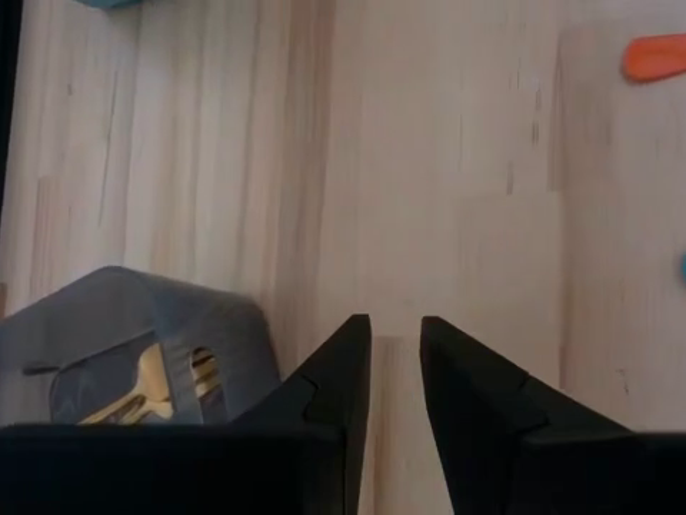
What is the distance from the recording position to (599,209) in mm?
184

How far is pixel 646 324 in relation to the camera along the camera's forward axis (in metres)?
0.17

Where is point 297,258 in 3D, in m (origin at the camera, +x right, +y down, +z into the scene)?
(-0.023, 0.000, 0.242)

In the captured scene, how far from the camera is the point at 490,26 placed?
0.691 ft

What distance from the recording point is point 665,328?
0.17 meters

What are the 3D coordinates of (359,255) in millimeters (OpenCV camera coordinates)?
(8, -1, 227)

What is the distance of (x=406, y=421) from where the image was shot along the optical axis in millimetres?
209

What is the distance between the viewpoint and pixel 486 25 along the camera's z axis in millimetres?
212

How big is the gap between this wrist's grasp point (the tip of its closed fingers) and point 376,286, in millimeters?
113

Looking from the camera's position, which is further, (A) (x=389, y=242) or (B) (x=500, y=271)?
(A) (x=389, y=242)

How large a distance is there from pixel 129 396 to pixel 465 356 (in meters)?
0.20

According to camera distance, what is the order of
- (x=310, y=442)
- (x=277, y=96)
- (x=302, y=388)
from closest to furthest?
(x=310, y=442) < (x=302, y=388) < (x=277, y=96)

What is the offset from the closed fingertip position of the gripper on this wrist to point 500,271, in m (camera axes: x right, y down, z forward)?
(0.054, -0.014, 0.089)

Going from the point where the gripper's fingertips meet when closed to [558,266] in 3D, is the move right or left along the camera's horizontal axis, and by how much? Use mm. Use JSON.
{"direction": "right", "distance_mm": 75}

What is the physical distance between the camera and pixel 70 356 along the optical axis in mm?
289

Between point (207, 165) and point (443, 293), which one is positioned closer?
point (443, 293)

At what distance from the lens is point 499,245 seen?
199 millimetres

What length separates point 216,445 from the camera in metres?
0.04

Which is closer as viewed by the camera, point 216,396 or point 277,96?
point 216,396

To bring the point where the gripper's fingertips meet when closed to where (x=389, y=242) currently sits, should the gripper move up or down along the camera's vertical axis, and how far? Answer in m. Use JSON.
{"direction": "up", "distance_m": 0.027}

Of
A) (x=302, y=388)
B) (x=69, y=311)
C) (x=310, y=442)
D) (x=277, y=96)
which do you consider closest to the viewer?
(x=310, y=442)

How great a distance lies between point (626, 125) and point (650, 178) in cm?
2.4

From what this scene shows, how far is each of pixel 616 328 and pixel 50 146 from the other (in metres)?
0.37

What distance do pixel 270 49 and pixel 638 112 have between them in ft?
0.62

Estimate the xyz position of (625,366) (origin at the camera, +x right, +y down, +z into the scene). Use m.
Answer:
(0.110, 0.043, 0.174)

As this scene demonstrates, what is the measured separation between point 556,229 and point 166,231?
0.710 feet

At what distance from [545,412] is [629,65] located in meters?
0.18
